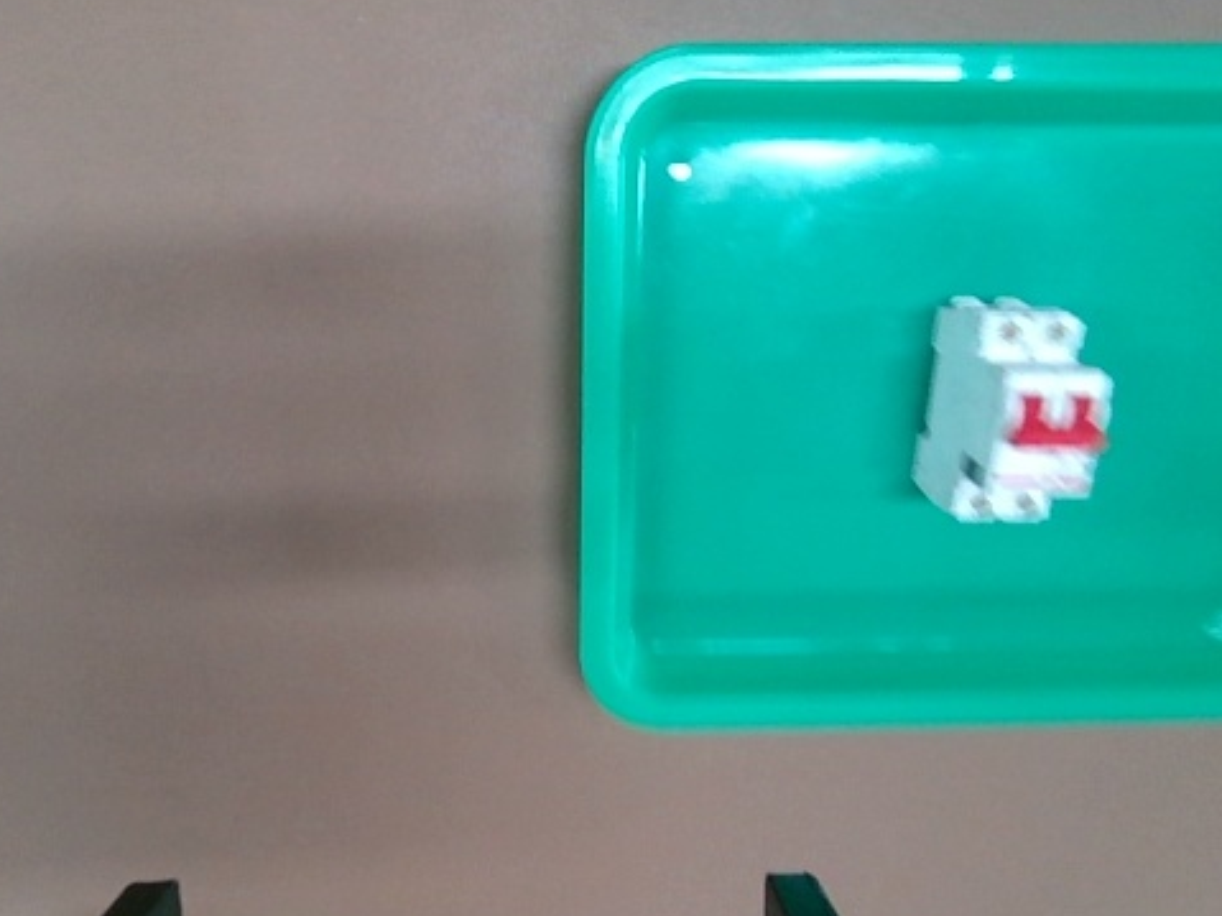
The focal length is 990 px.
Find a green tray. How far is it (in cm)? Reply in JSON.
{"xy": [792, 200], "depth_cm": 37.4}
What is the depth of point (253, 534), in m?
0.414
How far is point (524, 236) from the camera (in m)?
0.377
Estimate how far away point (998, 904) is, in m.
0.486
